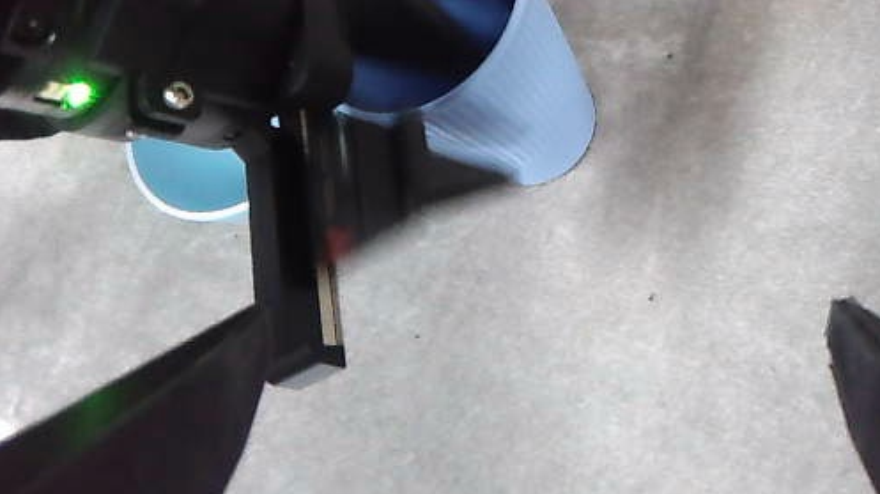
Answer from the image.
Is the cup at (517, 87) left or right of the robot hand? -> left
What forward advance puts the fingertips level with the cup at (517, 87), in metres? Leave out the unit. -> 0.148
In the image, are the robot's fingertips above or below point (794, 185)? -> below
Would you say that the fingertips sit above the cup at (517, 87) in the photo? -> no
